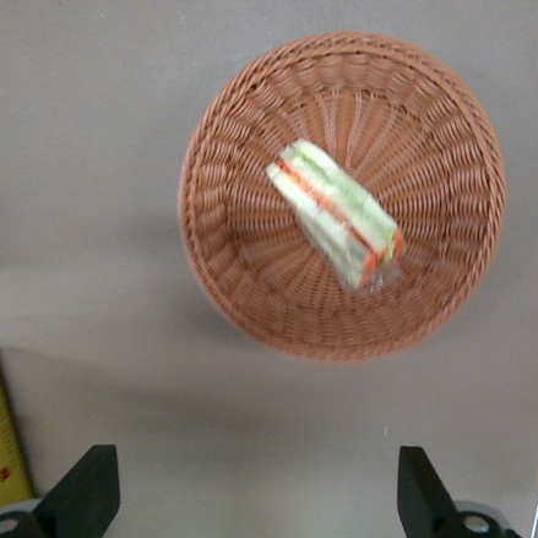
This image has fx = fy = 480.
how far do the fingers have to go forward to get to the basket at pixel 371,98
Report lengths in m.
0.303
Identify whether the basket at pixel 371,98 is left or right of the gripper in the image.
right
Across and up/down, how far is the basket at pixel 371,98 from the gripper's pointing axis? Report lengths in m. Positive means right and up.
0.082, 0.189
